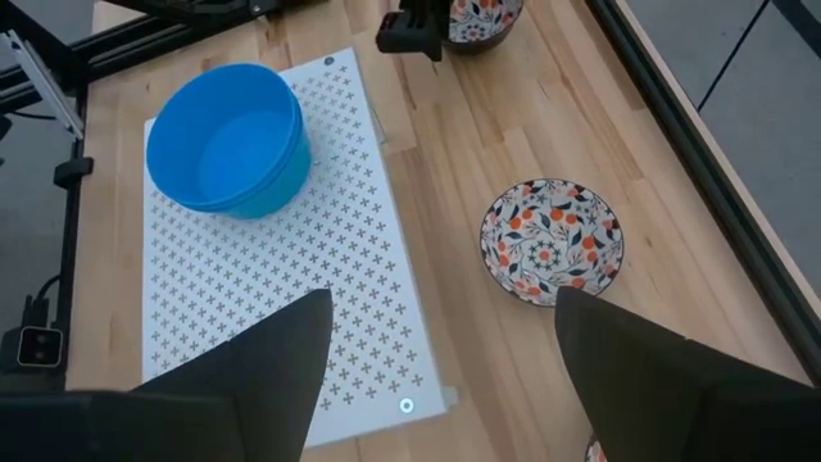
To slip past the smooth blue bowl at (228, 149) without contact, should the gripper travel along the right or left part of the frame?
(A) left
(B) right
(B) right
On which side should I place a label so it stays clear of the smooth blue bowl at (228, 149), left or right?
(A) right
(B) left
(A) right
